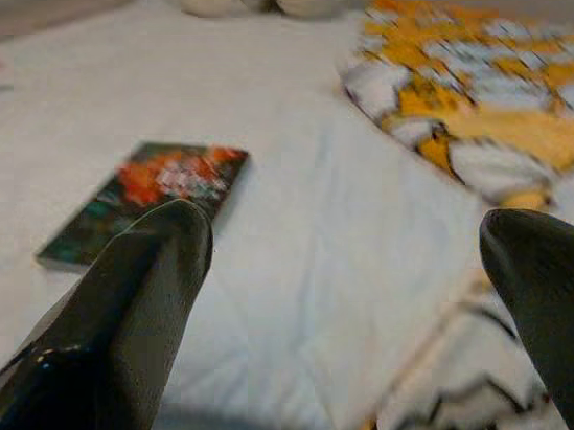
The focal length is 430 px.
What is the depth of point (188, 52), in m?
0.870
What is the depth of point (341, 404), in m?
0.292
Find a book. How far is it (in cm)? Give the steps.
Position in the image: (160, 174)
Edges: (64, 226), (246, 153)
Apparent span = √((246 − 64)² + (226 − 153)²) = 196 px
Actual span ≈ 19.7 cm
Depth = focal length × actual span / apparent span = 430 × 19.7 / 196 = 43.2 cm
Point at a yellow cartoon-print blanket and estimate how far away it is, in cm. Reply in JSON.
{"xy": [527, 109], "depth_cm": 60.9}
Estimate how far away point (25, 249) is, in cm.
38.1
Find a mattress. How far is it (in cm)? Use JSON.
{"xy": [346, 243], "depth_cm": 38.8}
